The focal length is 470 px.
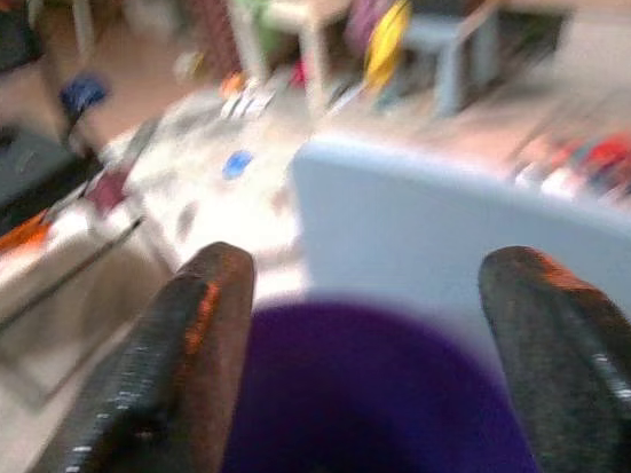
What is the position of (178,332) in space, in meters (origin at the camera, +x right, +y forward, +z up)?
(-0.019, 0.065, -0.013)

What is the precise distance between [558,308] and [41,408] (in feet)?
3.764

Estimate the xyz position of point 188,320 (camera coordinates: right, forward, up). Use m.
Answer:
(-0.018, 0.067, -0.012)

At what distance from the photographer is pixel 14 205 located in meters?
0.891

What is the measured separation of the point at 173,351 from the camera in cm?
6.3

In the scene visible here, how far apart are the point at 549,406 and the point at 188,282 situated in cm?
6.0

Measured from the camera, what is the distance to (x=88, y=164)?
96.9cm

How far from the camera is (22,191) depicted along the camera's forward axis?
89.9 centimetres

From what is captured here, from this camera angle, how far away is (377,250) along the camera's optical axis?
40.7 cm

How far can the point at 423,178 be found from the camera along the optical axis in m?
0.348

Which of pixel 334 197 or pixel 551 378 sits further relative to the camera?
pixel 334 197

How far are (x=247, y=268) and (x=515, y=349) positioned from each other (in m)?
0.054

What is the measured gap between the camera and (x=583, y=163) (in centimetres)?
101.4

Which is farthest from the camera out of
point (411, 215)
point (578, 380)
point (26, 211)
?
point (26, 211)

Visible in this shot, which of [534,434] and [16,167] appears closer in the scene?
[534,434]

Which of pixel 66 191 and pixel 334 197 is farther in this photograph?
pixel 66 191

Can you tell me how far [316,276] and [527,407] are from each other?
399 millimetres

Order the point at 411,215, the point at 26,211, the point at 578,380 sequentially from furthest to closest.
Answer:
1. the point at 26,211
2. the point at 411,215
3. the point at 578,380

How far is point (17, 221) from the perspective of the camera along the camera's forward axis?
2.943 feet

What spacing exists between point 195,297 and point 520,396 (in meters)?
0.058

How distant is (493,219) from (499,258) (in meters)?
0.249

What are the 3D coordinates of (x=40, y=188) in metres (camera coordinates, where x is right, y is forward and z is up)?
(-0.529, 0.917, 0.093)

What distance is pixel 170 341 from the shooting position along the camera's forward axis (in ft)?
0.209
